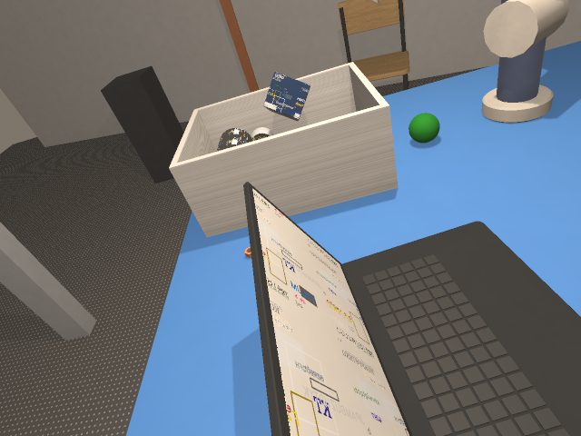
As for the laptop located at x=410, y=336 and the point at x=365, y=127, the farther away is the point at x=365, y=127.
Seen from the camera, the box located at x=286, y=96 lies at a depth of 67 cm.
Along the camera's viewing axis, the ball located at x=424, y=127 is 76 cm out.
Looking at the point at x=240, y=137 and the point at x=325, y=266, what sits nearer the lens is the point at x=325, y=266.
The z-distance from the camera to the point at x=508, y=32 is 68 cm.
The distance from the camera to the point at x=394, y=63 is 234 cm.
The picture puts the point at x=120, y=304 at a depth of 191 cm.
